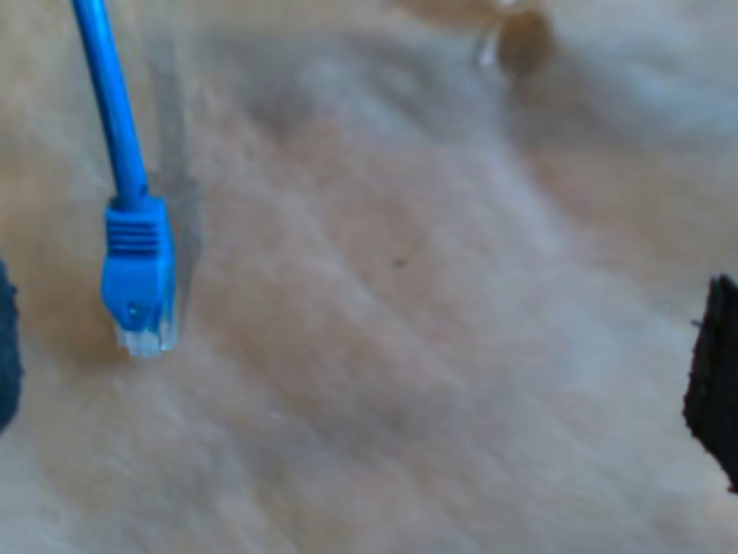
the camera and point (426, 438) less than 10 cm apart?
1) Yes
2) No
2) No
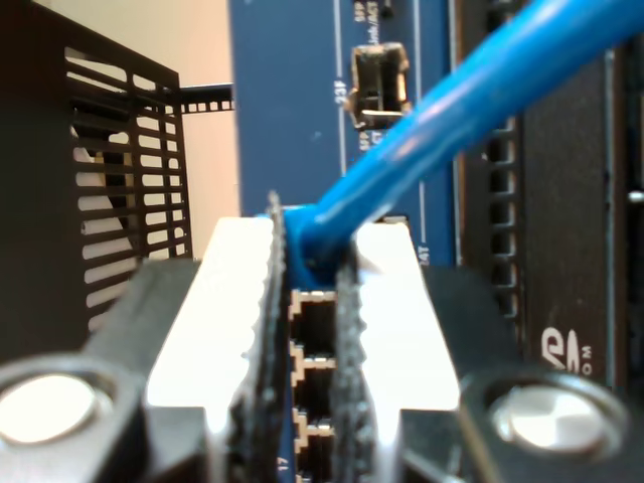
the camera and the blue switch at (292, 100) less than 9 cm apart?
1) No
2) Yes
1) No
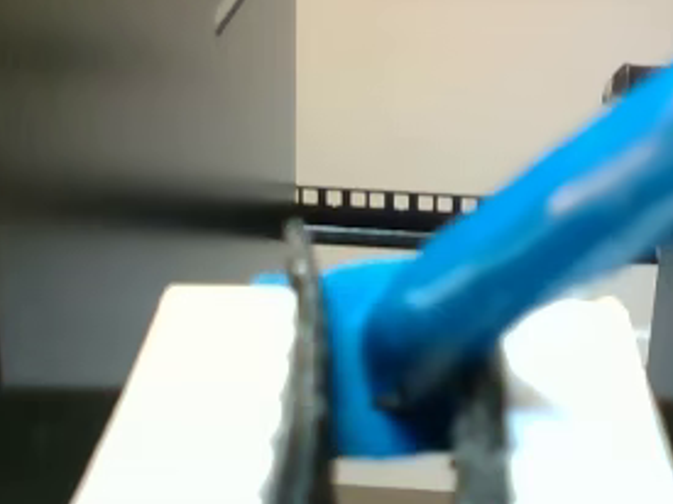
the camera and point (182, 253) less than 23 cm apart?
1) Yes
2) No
2) No
